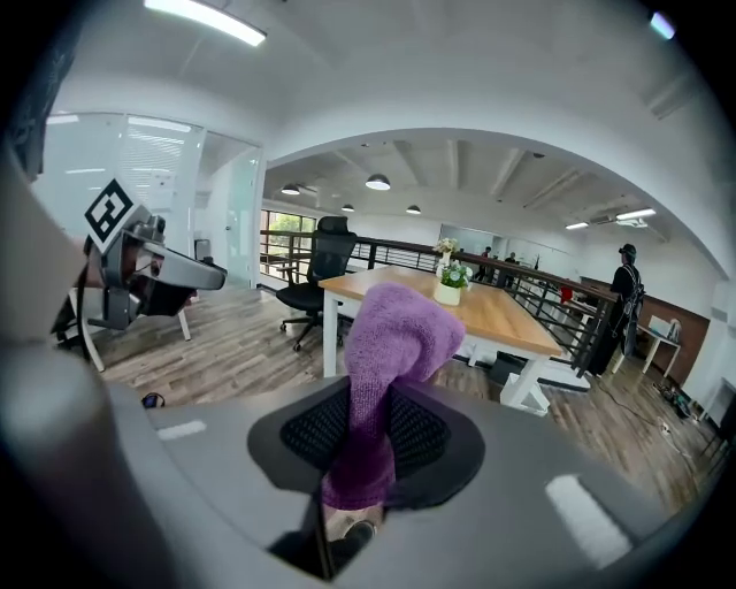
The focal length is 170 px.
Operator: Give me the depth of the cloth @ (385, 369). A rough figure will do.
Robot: 0.1 metres.
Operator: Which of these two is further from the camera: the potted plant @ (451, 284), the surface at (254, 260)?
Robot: The surface at (254, 260) sits farther back.
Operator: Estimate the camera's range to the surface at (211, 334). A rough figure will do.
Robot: 1.4 metres from the camera.
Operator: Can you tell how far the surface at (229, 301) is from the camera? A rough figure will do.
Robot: Roughly 2.1 metres.
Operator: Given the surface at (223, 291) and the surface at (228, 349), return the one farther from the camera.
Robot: The surface at (223, 291) lies farther out.
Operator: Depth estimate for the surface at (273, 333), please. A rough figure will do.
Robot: It's about 1.6 metres away.
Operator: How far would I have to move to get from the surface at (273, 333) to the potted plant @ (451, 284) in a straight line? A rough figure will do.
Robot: I'd say 1.7 metres.
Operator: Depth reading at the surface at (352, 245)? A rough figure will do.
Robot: It's 1.6 metres away.
